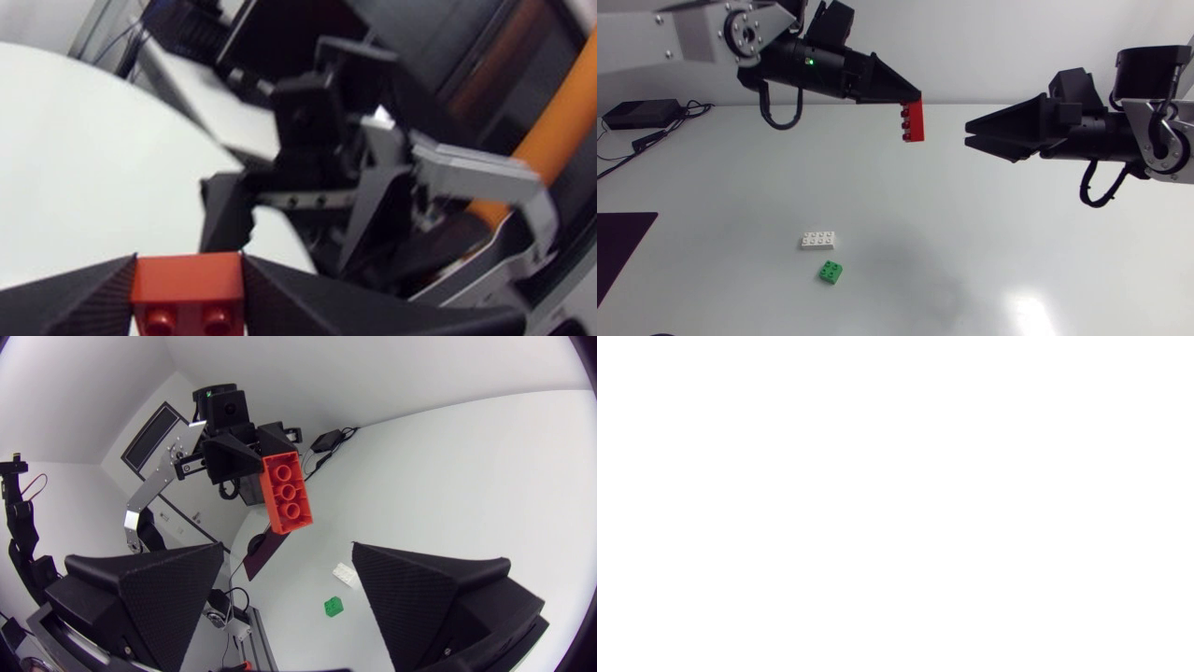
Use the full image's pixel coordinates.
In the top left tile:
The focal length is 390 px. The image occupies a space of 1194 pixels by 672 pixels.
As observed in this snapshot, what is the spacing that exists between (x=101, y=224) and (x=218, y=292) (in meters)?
0.470

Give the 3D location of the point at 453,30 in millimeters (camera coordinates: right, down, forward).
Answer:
(1091, -883, 2359)

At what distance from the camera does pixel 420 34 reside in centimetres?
236.9

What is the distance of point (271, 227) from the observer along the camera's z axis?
2.724 feet

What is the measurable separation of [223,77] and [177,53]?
21.2cm

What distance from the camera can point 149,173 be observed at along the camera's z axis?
0.664m

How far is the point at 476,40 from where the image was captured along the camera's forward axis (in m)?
2.387

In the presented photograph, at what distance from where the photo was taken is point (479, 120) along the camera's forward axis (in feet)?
8.634

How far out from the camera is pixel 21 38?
834 millimetres

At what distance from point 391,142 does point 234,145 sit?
2.506 ft

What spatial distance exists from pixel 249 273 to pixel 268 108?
4.710ft

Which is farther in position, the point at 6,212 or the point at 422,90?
the point at 422,90

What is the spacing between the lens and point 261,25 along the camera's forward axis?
3.916 ft

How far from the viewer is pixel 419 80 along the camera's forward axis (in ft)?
5.615

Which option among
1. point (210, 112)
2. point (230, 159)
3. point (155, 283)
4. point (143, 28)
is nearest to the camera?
point (155, 283)

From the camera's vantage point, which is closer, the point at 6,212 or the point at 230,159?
the point at 6,212

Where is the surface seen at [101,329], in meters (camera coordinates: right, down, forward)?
(-0.038, 0.034, 0.067)
